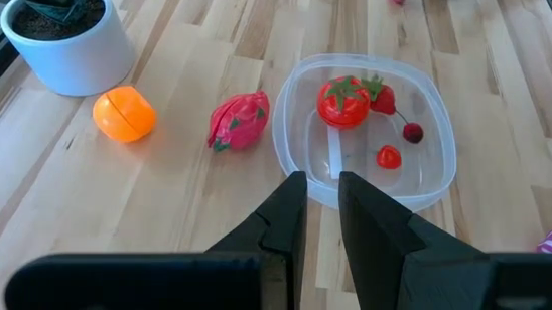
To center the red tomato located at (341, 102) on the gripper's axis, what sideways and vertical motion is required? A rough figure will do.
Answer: 1in to the right, 1in down
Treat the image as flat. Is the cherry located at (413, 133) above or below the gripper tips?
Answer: above
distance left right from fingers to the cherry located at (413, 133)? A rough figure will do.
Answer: 4in to the right
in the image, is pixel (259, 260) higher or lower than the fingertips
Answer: lower
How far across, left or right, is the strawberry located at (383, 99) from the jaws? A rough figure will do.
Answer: 3in to the right
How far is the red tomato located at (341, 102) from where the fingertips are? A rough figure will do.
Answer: about 9in
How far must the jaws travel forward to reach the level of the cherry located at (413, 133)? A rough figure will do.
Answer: about 9in
